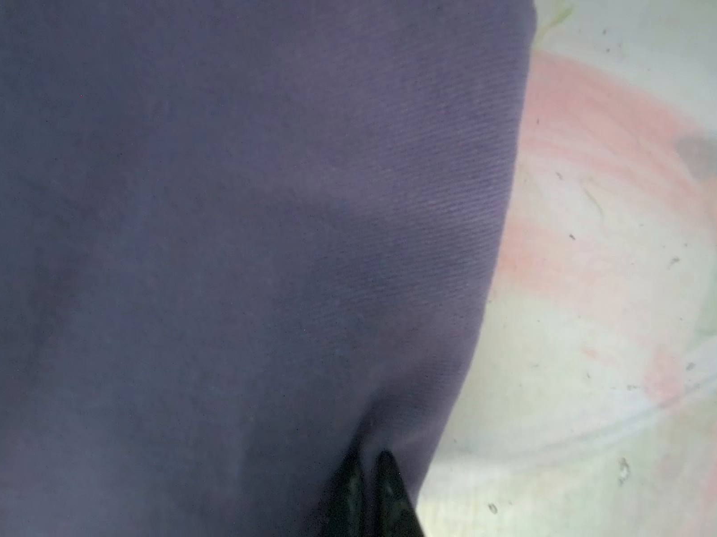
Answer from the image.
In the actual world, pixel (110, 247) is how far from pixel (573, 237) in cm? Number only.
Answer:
14.2
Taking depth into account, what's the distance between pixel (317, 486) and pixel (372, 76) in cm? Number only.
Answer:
11.8
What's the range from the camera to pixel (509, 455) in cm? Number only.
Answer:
9.4
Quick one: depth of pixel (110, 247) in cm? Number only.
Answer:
8.9
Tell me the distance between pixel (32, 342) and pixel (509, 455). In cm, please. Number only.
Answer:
14.7
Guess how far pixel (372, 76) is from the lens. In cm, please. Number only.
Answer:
9.1
